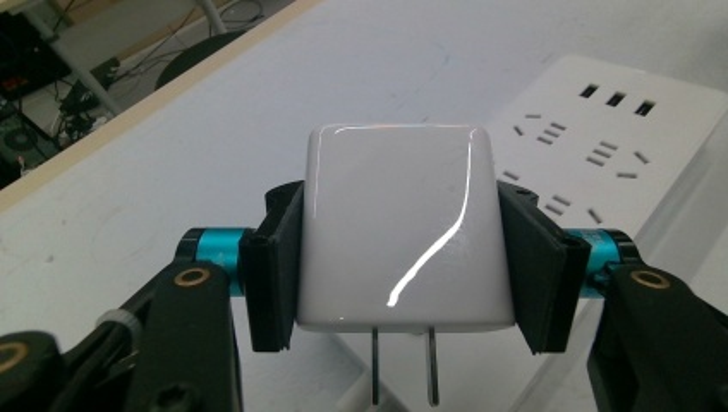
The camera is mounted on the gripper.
What distance is the glossy white plug-in charger at [406, 270] from the camera at?
7.2cm.
How far should the jaws open to grab the glossy white plug-in charger at [406, 270]?
4.0cm.
